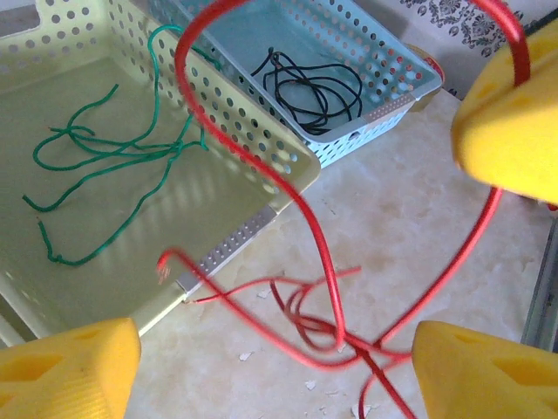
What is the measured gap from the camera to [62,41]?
1.089 ft

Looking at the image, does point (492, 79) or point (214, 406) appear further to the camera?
point (214, 406)

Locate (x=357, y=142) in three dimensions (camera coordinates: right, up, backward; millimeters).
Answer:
(94, 77, -379)

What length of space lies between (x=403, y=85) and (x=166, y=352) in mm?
377

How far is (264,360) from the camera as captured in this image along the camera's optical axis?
0.26 metres

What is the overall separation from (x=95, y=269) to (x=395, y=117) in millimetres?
346

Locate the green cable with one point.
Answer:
[104, 154]

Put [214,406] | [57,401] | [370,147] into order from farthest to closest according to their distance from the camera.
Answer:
[370,147], [214,406], [57,401]

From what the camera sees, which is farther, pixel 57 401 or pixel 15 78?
pixel 15 78

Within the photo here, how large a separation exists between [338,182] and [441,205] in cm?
12.5

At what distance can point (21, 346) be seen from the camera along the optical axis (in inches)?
2.90

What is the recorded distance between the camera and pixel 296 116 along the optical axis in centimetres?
40.1

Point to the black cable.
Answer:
[313, 88]

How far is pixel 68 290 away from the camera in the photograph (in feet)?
0.82

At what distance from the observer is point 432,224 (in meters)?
0.37

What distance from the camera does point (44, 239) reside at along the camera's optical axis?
0.26 meters

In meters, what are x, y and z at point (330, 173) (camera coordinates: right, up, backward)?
(0.062, 0.042, -0.374)

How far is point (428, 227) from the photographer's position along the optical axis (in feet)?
1.21

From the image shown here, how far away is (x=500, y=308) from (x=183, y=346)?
303 mm
